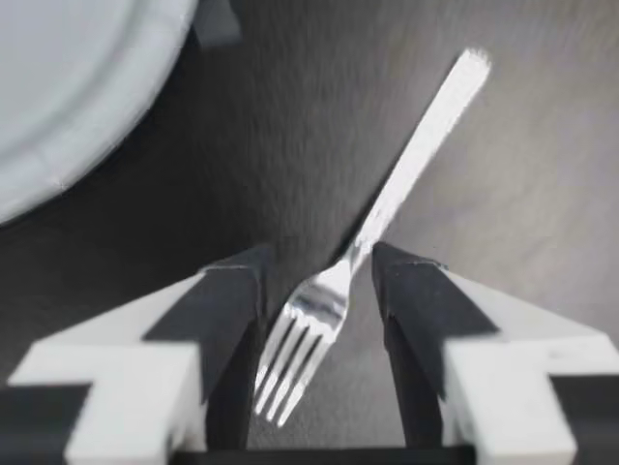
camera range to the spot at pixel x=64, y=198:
0.254 meters
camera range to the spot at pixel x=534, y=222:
0.280 meters
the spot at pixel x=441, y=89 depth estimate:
0.266 meters
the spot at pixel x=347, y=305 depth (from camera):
0.270 meters
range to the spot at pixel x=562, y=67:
0.274 meters
